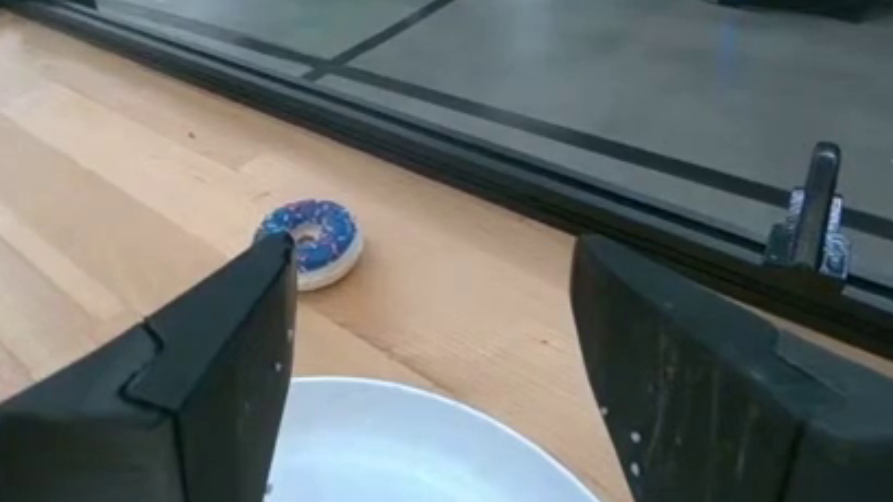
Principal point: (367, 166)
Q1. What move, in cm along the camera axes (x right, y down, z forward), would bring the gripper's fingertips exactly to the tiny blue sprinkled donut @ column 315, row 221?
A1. (-3.3, 0.8, 20.9)

